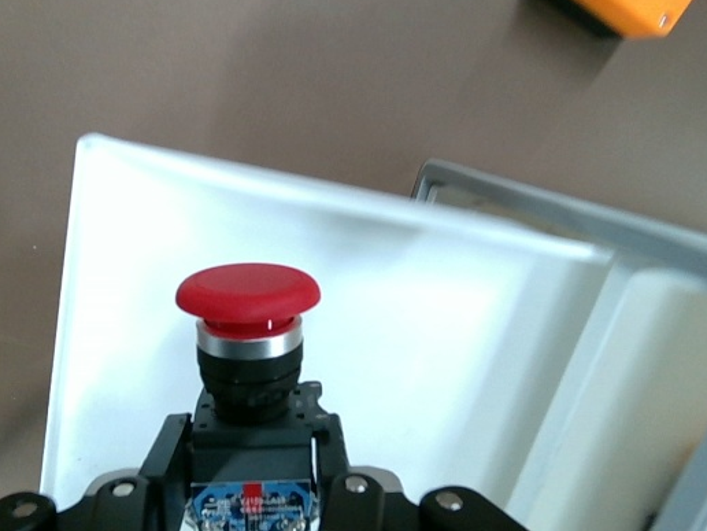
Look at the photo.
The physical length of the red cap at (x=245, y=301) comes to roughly 4.0 cm.
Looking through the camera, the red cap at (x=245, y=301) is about 14.2 cm away.
